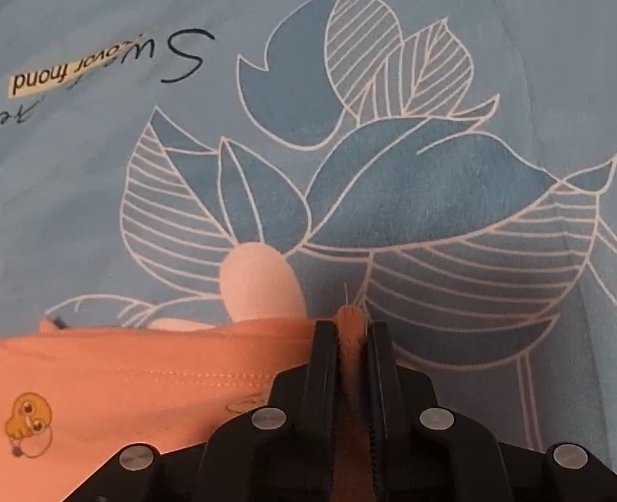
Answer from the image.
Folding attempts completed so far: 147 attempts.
Input: Is the blanket at (566,24) further back in the scene than the garment at (73,405)? Return a boolean.
Output: True
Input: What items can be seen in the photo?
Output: Orange fabric, a blue leaf-patterned cover and a black gripper
Input: Identify whichever of the point at (108,33) and the point at (103,143) lies farther from the camera. Reply in plain English.
Output: The point at (108,33).
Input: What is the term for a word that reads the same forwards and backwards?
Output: A word that reads the same forwards and backwards is called a palindrome.
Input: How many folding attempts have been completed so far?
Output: A total of 147 folding attempts have been completed so far.
Input: How far does the camera sit from the point at (159,259)? Reply in plain English.
Output: Estimated at 14.5 cm.
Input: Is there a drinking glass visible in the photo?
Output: No, there is no drinking glass visible in the photo.
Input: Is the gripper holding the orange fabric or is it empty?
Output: Holding the orange fabric
